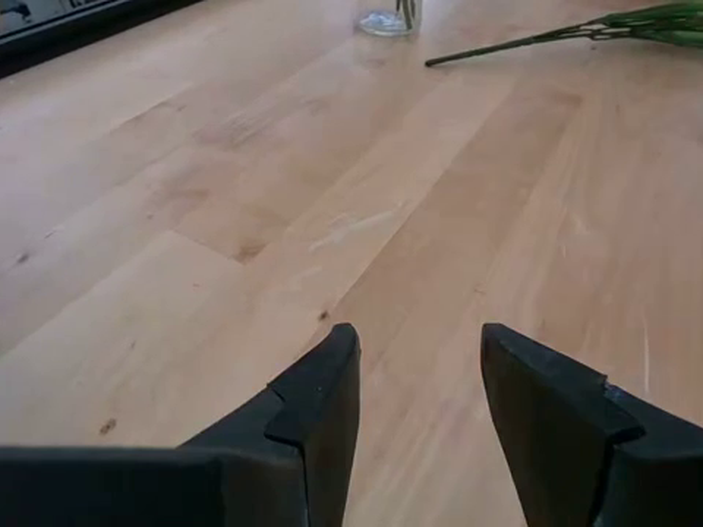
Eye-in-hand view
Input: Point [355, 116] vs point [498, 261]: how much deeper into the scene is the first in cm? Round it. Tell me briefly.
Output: Close to 9 cm.
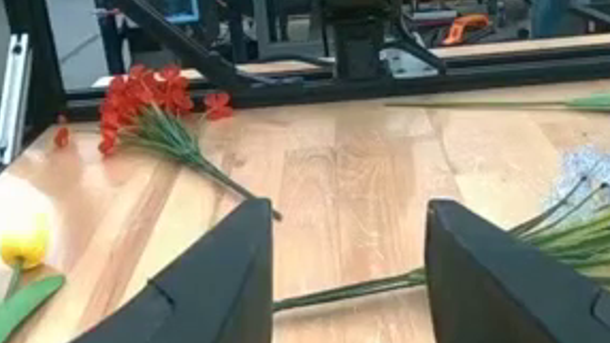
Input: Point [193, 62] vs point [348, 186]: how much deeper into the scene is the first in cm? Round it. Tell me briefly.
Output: Close to 20 cm.
